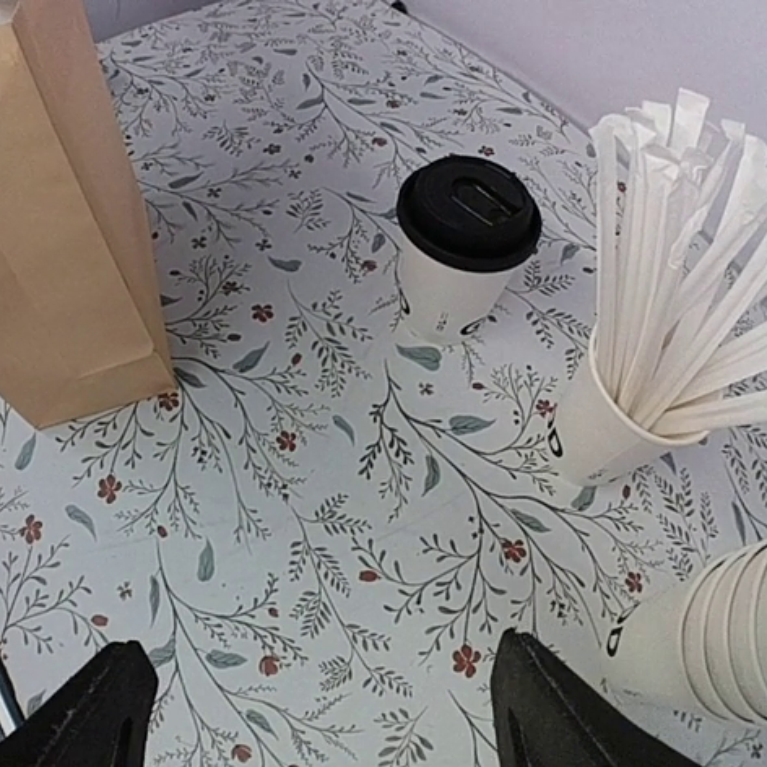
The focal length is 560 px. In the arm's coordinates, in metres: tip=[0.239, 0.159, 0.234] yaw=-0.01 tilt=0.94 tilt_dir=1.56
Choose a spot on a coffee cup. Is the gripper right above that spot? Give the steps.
Coffee cup: pixel (467, 244)
Where the gripper would land: (320, 665)
Offset right in the picture ~ 0.086 m
Offset up in the picture ~ 0.206 m
Picture right, in the arm's axes = (cos(yaw), sin(yaw)) = (cos(-0.01), sin(-0.01)) = (1.000, -0.010)
Picture up, in the arm's axes = (-sin(yaw), cos(yaw)) = (0.010, 1.000)
Move = offset right * picture right + offset up * picture up = 0.086 * (1.000, -0.010) + 0.206 * (0.010, 1.000) = (0.088, 0.205) m
Target = tip + move = (0.239, 0.159) + (0.088, 0.205) = (0.327, 0.364) m
Distance to move = sqrt(0.088**2 + 0.205**2) = 0.223 m
Lined up (within 0.02 m)? 0.223 >= 0.02, so no
